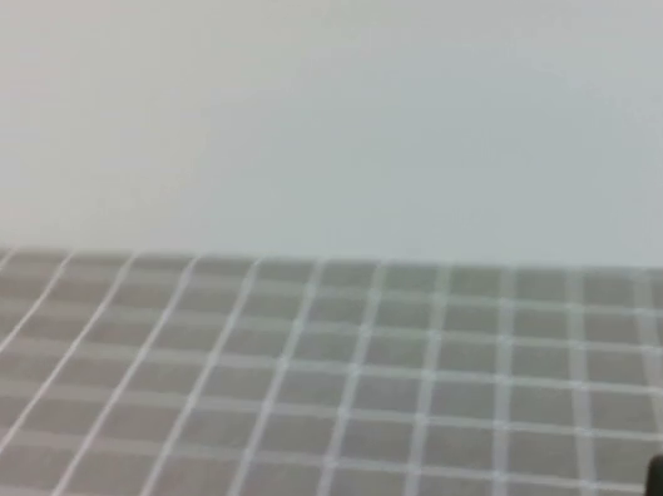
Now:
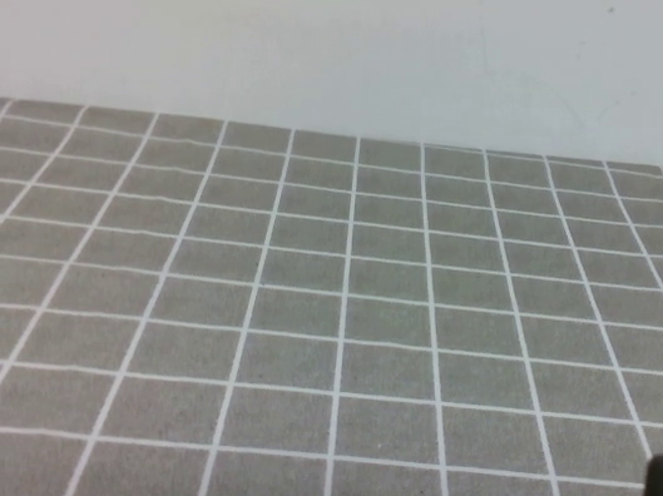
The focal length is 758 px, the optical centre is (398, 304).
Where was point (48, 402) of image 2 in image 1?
out of view
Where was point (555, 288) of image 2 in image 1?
out of view
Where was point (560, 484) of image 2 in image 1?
out of view
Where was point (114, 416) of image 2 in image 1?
out of view
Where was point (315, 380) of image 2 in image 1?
out of view
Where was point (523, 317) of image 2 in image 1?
out of view
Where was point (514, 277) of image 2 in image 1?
out of view
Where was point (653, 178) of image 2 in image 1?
out of view
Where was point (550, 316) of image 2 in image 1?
out of view
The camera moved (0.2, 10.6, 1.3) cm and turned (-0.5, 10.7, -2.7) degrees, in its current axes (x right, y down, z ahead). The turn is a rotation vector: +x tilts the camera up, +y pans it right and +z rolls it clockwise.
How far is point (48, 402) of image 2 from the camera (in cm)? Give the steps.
Same point in image 1: out of view, so can't triangulate
Depth ≈ 30.4 cm
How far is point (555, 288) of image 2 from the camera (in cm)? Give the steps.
Same point in image 1: out of view, so can't triangulate
Depth ≈ 42.4 cm
